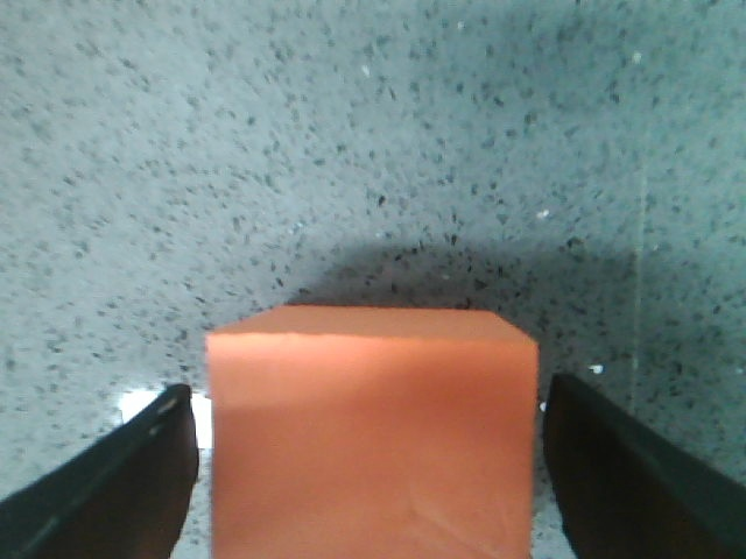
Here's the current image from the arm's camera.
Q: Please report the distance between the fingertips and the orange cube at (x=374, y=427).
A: roughly 1.6 centimeters
